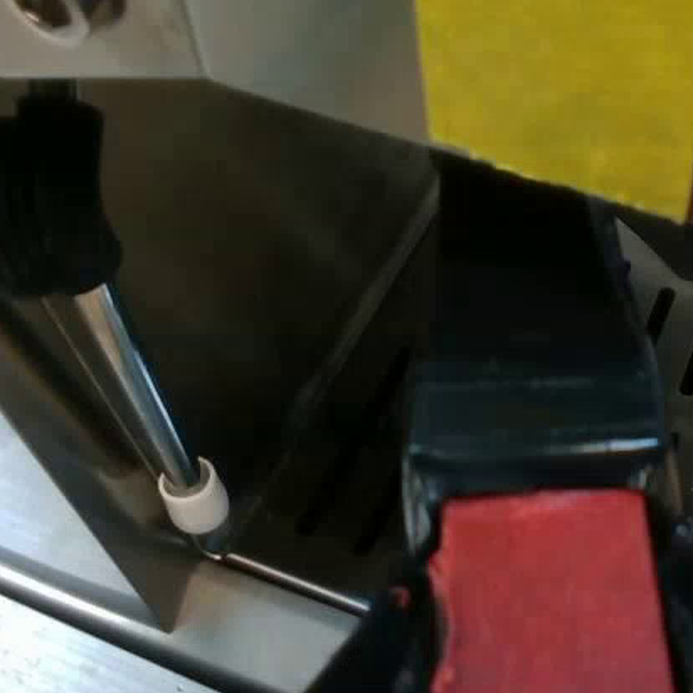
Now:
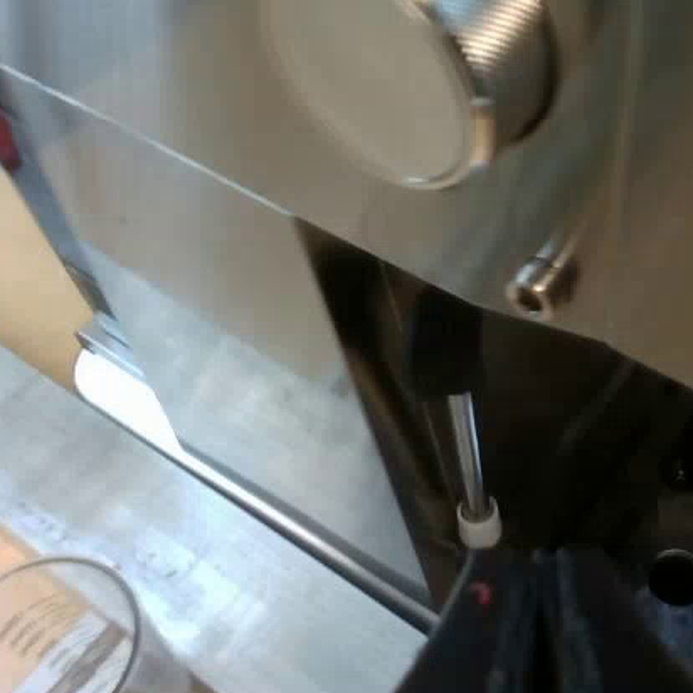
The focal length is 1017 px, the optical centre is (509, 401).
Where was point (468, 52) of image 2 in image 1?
out of view
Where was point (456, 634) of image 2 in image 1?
on the gripper
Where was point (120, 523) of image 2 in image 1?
out of view
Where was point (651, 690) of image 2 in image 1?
on the gripper
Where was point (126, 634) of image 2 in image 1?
out of view
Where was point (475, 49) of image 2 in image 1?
out of view
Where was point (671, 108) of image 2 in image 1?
out of view
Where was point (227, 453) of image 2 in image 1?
out of view
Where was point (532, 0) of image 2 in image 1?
out of view
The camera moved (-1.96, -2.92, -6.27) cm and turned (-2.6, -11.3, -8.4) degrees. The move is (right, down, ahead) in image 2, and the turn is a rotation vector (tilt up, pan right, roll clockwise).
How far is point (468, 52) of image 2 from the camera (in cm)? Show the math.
Match in image 1: out of view, so can't triangulate
Depth ~ 12.3 cm
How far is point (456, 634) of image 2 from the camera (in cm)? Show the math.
Match in image 1: it moves with the camera, so can't triangulate
Depth ~ 9.4 cm
